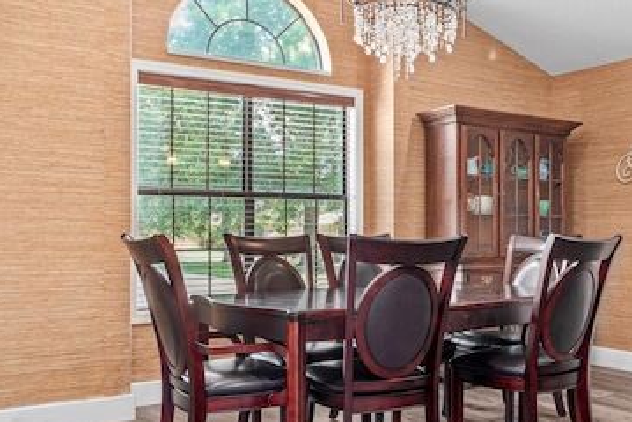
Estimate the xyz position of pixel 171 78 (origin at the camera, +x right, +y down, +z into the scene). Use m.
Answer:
(-0.87, -0.81, 4.87)

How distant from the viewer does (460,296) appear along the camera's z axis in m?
3.52

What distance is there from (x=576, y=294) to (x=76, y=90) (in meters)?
2.78

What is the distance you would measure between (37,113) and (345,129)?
2.13m

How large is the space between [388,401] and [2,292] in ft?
7.11

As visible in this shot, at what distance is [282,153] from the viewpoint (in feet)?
17.2

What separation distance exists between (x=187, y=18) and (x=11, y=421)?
2588 mm

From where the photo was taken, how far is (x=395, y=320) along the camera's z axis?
2.86 metres

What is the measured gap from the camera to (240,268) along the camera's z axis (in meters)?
3.98

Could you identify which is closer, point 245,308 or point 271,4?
point 245,308

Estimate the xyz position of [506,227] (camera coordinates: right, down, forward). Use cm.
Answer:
(136, 12, 534)

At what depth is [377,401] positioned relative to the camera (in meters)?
2.89

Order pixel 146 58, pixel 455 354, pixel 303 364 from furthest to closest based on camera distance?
pixel 146 58, pixel 455 354, pixel 303 364

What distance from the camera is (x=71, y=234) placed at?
4196 millimetres

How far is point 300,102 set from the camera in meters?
5.29

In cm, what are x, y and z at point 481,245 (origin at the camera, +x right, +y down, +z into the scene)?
(116, 24, 525)

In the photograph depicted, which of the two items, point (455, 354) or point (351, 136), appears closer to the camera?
point (455, 354)

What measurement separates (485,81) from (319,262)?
187 centimetres

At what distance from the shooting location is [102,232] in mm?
4281

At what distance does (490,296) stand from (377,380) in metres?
0.83

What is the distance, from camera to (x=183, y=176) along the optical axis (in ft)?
16.2

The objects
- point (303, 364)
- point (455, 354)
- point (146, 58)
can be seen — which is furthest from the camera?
point (146, 58)

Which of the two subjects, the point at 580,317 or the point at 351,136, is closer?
the point at 580,317
